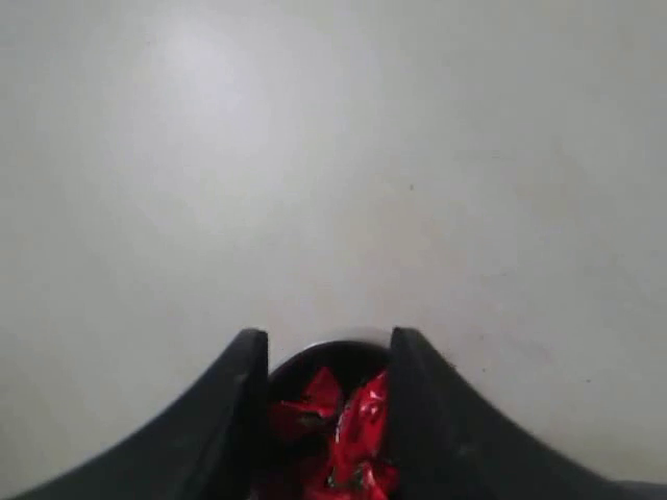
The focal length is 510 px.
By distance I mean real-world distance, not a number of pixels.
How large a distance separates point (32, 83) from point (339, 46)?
18.2 cm

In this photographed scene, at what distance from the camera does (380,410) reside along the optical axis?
173mm

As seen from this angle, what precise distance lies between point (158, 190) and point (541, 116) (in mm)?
200

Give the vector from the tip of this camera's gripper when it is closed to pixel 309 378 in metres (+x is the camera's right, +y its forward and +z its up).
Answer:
(-0.007, 0.056, -0.020)

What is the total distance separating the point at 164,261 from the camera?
0.879 feet

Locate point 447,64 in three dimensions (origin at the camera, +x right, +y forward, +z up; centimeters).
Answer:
(5.9, 26.6, 8.5)

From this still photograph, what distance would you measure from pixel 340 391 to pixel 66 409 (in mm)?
161

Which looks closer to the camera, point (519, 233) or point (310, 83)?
point (519, 233)

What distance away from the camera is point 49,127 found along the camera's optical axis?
0.974ft

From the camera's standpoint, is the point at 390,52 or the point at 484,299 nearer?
the point at 484,299

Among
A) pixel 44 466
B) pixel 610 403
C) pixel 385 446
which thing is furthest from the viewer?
pixel 44 466

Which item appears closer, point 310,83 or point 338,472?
point 338,472

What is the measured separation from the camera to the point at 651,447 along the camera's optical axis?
0.21m

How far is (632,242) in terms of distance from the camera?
0.23 m

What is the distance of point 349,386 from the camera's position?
18.0 cm

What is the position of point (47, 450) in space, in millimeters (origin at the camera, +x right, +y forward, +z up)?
(-141, 256, -110)

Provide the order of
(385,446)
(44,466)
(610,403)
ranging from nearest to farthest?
(385,446), (610,403), (44,466)

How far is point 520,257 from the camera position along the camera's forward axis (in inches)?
9.42

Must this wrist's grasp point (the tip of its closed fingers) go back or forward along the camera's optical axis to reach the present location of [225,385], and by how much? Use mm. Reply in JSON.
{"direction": "back", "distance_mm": 32}

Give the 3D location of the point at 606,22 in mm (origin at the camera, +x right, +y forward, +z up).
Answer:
(135, 256, 102)

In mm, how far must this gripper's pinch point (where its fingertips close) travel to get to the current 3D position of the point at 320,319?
129

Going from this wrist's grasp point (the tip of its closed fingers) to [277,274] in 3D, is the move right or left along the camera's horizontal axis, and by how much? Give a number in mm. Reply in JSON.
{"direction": "left", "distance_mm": 27}

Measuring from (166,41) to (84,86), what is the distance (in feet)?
0.18

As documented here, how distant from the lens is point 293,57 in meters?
0.28

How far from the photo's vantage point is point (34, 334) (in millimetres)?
271

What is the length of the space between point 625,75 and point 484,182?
8.5cm

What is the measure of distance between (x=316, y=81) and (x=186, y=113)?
74mm
